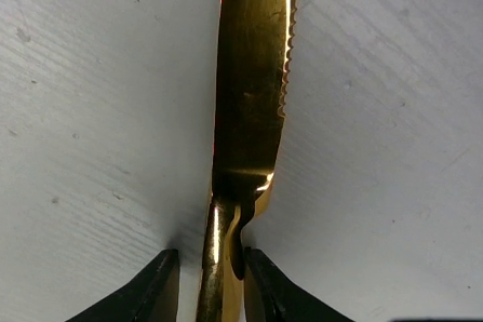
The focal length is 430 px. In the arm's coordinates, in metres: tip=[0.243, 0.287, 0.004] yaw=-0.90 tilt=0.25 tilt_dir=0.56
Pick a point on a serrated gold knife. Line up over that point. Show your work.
Serrated gold knife: at (251, 101)
Going straight down, the gripper lands at: (209, 256)
Error right in the picture ≈ 0.012 m
Error up in the picture ≈ 0.060 m
Picture right, in the arm's axes = (cos(yaw), sin(yaw)) = (cos(-0.90), sin(-0.90)) = (0.622, -0.783)
Picture up, in the arm's axes = (-sin(yaw), cos(yaw)) = (0.783, 0.622)
Move = error right × picture right + error up × picture up = 0.012 × (0.622, -0.783) + 0.060 × (0.783, 0.622) = (0.054, 0.028) m
New position = tip + move = (0.243, 0.287) + (0.054, 0.028) = (0.297, 0.315) m
Distance to move = √(0.054² + 0.028²) = 0.061 m
Lined up before the move (within 0.02 m)? 0.061 ≥ 0.02, so no
